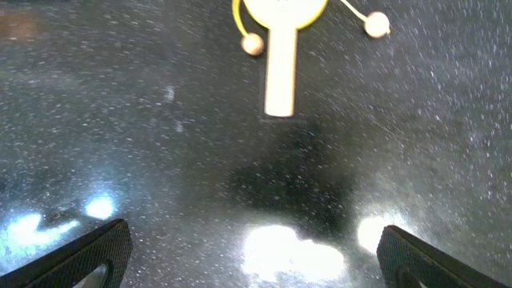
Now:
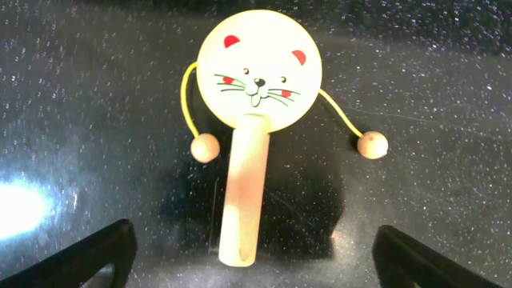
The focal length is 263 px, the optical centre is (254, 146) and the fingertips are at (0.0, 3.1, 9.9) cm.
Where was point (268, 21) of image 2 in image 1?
out of view
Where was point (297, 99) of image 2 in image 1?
out of view
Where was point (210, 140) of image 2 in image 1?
[255, 38]
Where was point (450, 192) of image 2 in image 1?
[454, 57]
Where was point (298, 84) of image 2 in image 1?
out of view
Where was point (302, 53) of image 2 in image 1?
out of view
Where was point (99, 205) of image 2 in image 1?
[186, 96]
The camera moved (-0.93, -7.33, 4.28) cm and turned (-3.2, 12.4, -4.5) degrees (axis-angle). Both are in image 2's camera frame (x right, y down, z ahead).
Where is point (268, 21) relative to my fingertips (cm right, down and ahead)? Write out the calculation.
Same point in image 1: out of view, so can't triangulate
Depth ≈ 9.7 cm
Right of the camera = (x - centre x) · depth / focal length = (268 - 254) · 9.7 / 263 = 0.5 cm
Down from the camera = (y - centre y) · depth / focal length = (21 - 146) · 9.7 / 263 = -4.6 cm
Offset = (right, down, depth) - fingertips = (0.5, -4.6, 9.7) - (0.0, 3.1, 9.9) = (0.5, -7.7, -0.2) cm
Between the fingers? no
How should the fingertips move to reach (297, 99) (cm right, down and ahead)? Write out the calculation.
Same point in image 1: out of view, so can't triangulate
Depth ≈ 9.9 cm
Right of the camera = (x - centre x) · depth / focal length = (297 - 254) · 9.9 / 263 = 1.6 cm
Down from the camera = (y - centre y) · depth / focal length = (99 - 146) · 9.9 / 263 = -1.8 cm
Offset = (right, down, depth) - fingertips = (1.6, -1.8, 9.9) - (0.0, 3.1, 9.9) = (1.6, -4.9, 0.0) cm
Between the fingers? no
